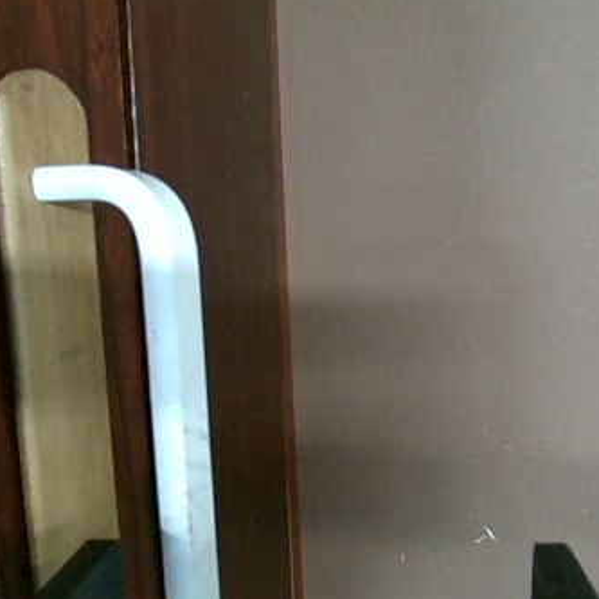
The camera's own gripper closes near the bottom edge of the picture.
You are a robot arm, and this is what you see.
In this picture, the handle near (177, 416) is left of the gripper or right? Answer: left
